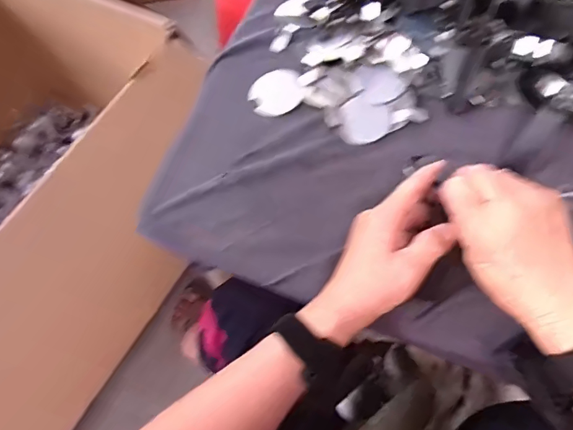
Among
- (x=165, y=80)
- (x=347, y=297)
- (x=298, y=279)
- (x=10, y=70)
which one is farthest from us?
(x=10, y=70)

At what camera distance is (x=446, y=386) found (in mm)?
642

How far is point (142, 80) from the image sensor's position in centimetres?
69.8

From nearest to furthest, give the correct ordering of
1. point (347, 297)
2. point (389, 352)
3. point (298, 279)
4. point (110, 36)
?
point (347, 297) → point (298, 279) → point (389, 352) → point (110, 36)

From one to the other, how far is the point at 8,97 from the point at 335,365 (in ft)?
3.270

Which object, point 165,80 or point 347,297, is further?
point 165,80

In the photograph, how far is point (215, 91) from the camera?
1.680 feet

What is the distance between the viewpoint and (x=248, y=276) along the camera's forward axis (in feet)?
1.380

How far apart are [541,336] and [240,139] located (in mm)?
318

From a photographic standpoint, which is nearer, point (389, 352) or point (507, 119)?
point (507, 119)

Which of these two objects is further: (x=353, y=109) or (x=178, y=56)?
(x=178, y=56)

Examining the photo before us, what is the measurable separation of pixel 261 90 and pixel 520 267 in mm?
326

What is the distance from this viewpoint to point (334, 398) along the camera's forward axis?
388mm

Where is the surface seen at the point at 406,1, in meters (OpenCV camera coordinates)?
(0.128, -0.228, 0.494)

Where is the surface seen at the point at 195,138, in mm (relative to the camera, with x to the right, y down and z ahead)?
(-93, -79, 488)

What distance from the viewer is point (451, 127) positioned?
463 mm

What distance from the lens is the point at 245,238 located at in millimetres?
434

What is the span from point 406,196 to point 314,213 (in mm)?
101

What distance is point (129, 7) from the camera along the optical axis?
1.258m

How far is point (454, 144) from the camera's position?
18.03 inches

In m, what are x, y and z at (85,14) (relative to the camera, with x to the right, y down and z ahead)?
(-0.477, -0.478, 1.150)

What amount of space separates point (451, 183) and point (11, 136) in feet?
3.601

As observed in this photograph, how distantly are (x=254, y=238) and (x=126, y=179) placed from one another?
14.75 inches
